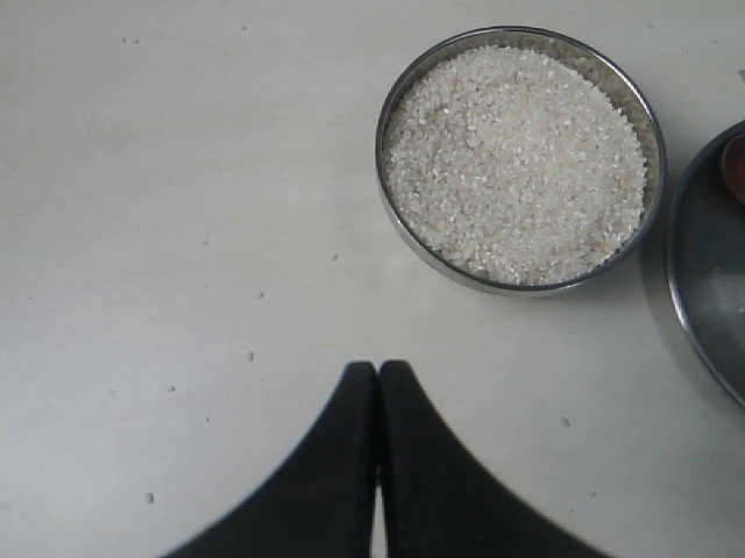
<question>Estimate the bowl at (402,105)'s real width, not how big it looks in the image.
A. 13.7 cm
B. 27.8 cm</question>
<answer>A.</answer>
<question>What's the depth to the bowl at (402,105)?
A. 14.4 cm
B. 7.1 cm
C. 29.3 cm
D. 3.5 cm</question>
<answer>C.</answer>
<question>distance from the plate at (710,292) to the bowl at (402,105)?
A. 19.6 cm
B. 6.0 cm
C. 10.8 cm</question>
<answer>A.</answer>
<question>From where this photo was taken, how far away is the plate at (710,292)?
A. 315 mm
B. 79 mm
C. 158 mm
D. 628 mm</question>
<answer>A.</answer>
